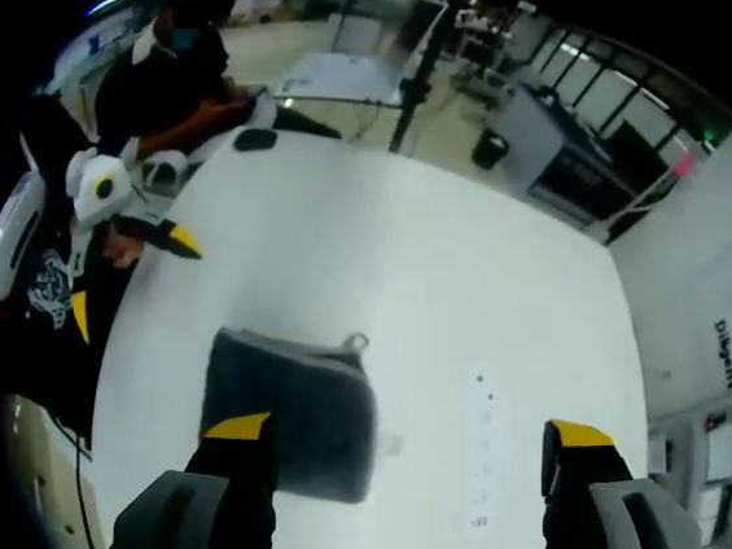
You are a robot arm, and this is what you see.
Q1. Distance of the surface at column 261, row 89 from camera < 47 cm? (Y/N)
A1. N.

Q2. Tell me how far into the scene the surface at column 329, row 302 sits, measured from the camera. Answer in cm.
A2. 38.4 cm.

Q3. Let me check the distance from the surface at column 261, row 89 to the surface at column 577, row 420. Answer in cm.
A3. 115.5 cm.

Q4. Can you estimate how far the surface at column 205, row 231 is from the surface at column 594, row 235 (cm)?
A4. 286.0 cm.

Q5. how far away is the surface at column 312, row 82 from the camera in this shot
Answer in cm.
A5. 49.0 cm.

